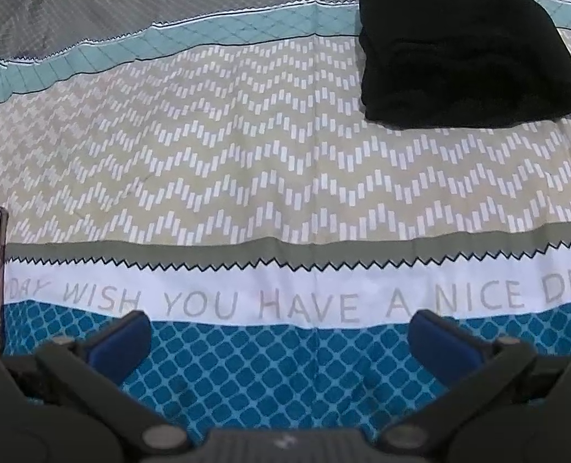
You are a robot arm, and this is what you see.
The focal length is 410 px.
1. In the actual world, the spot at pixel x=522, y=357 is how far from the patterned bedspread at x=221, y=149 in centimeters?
30.7
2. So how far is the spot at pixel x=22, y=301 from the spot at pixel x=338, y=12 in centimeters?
46.8
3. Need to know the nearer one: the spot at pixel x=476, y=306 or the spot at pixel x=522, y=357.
spot at pixel x=522, y=357
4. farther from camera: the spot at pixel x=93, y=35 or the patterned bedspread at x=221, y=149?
spot at pixel x=93, y=35
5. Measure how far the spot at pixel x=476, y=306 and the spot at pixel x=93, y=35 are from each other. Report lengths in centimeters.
63.7
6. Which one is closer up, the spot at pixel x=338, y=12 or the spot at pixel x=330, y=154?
spot at pixel x=330, y=154
